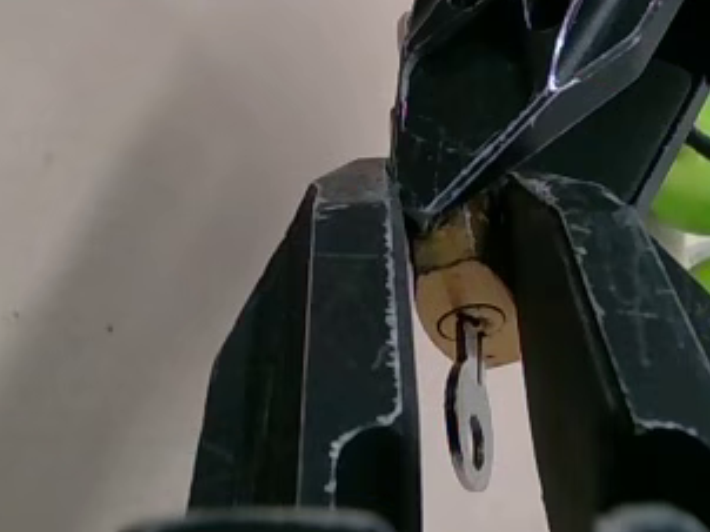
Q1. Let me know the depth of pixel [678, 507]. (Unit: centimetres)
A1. 6.9 centimetres

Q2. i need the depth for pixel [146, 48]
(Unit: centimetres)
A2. 26.5 centimetres

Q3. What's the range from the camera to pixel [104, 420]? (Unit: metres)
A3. 0.232 metres

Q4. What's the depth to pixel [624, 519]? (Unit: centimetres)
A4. 6.2 centimetres

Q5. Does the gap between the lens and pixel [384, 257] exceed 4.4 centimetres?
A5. Yes

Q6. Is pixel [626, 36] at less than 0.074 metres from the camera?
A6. No

